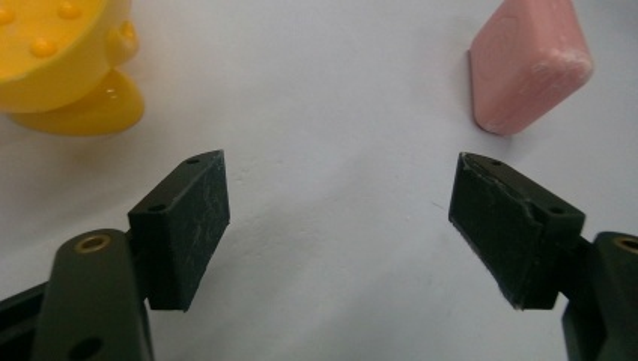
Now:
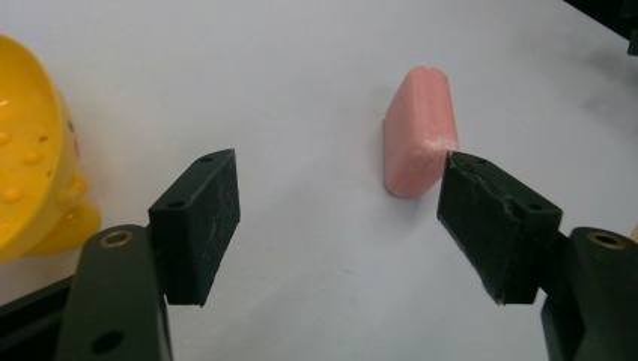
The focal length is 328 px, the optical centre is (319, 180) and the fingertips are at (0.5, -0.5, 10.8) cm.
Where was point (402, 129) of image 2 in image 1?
[510, 46]
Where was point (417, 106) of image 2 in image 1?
[537, 15]
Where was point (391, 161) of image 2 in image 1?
[487, 88]
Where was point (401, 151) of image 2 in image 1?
[508, 70]
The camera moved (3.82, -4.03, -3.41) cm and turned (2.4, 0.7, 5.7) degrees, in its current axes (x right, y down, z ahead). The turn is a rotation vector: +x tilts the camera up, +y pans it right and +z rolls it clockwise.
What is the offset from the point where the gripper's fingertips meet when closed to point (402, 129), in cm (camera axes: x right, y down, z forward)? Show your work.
In image 1: (510, 46)
Lens distortion: small
With the camera's turn undone = (510, 46) rotated by (-2.4, -0.7, -5.7) degrees = (488, 45)
Disparity in x = 488 − 402 = 86 px
Pixels from centre = 488 − 319 = 169 px
Depth = (focal length × move right − pixels from centre × move ahead) ÷ disparity = (328 × 3.82 − 169 × (-3.41)) ÷ 86 = (1252.96 − (-576.29)) ÷ 86 = 1829.25 ÷ 86 = 21.3 cm
Right of the camera = (x − centre x) × depth ÷ focal length = (402 − 319) × 21.3 ÷ 328 = 5.4 cm
Down from the camera = (y − centre y) × depth ÷ focal length = (129 − 180) × 21.3 ÷ 328 = -3.3 cm
Offset = (right, down, depth) − fingertips = (5.4, -3.3, 21.3) − (0.5, -0.5, 10.8) = (4.9, -2.8, 10.5) cm
Between the fingers? no
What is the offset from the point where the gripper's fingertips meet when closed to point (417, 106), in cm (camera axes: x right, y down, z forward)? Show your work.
In image 1: (537, 15)
Lens distortion: small
With the camera's turn undone = (537, 15) rotated by (-2.4, -0.7, -5.7) degrees = (511, 13)
Disparity in x = 511 − 417 = 94 px
Pixels from centre = 511 − 319 = 192 px
Depth = (focal length × move right − pixels from centre × move ahead) ÷ disparity = (328 × 3.82 − 192 × (-3.41)) ÷ 94 = (1252.96 − (-654.72)) ÷ 94 = 1907.68 ÷ 94 = 20.3 cm
Right of the camera = (x − centre x) × depth ÷ focal length = (417 − 319) × 20.3 ÷ 328 = 6.1 cm
Down from the camera = (y − centre y) × depth ÷ focal length = (106 − 180) × 20.3 ÷ 328 = -4.6 cm
Offset = (right, down, depth) − fingertips = (6.1, -4.6, 20.3) − (0.5, -0.5, 10.8) = (5.6, -4.1, 9.5) cm
Between the fingers? no
